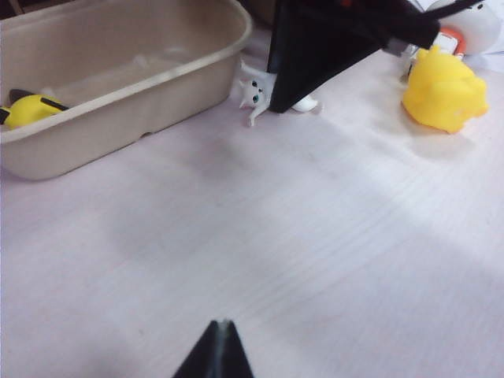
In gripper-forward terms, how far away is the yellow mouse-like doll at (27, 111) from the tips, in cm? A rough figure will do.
approx. 13 centimeters
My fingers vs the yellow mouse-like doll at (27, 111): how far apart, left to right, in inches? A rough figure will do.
5 inches left
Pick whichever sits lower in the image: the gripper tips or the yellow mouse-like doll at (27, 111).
the gripper tips
